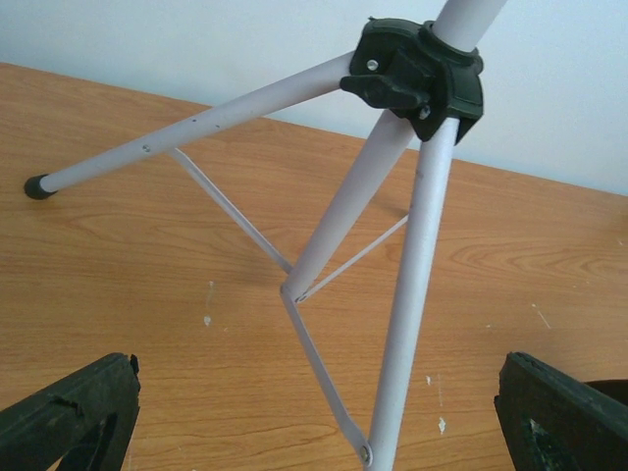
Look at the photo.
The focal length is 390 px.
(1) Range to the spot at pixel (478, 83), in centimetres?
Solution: 14.6 cm.
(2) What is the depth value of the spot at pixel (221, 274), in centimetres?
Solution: 34.3 cm.
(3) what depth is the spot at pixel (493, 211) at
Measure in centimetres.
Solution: 55.9 cm.
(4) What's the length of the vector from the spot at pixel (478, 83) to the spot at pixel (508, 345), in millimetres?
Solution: 353 mm.
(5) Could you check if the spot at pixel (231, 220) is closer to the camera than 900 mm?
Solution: Yes.
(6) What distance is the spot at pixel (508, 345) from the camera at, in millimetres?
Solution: 412 mm.
